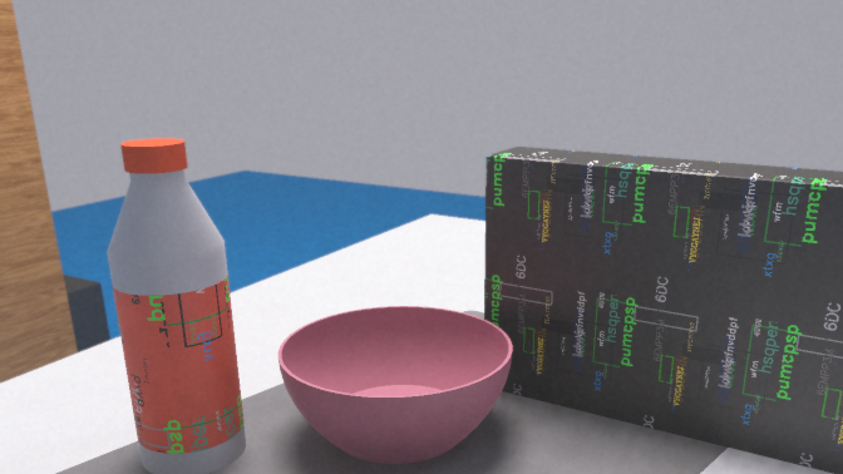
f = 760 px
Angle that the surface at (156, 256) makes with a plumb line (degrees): 22
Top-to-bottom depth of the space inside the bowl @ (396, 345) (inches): 1.9
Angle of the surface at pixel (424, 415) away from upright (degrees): 13
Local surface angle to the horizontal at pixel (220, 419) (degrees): 90
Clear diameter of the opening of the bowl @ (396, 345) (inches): 5.2
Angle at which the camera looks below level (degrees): 15
